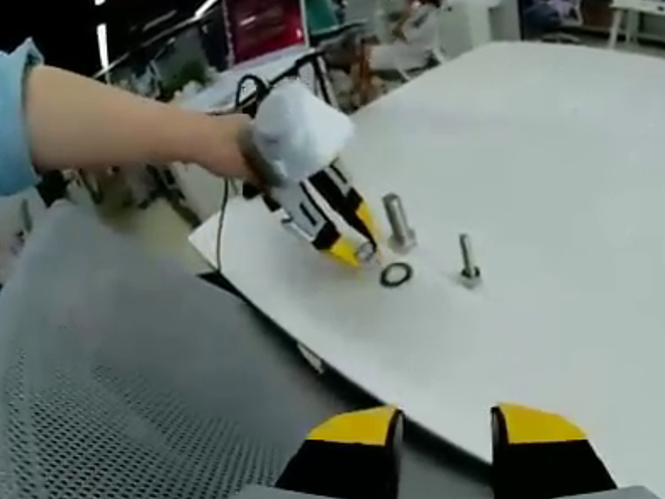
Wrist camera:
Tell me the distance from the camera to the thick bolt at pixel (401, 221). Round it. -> 0.39m
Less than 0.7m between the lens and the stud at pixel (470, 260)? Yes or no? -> yes
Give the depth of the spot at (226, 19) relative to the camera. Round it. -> 0.91m
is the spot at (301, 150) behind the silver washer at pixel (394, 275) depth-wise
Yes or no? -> no
